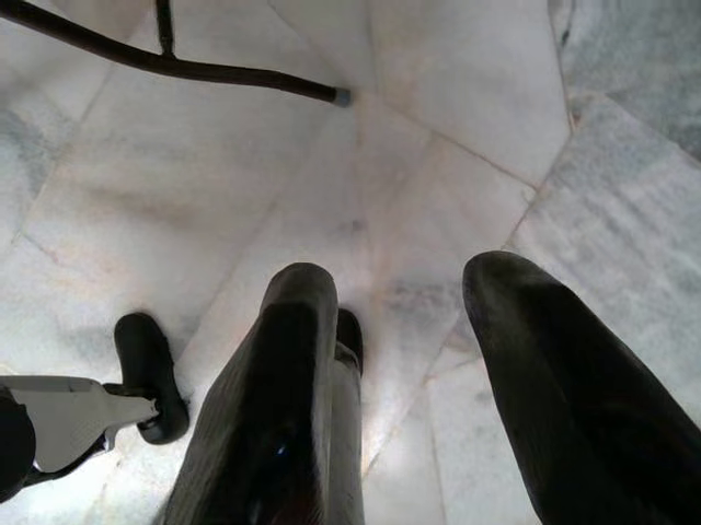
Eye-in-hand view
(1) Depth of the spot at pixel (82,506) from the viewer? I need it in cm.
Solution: 65.5 centimeters
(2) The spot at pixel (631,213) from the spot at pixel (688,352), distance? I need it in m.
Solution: 0.209 meters
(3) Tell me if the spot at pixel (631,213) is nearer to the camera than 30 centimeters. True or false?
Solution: false
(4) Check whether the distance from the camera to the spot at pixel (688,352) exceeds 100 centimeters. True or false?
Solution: false
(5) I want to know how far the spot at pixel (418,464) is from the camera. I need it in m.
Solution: 0.625 meters
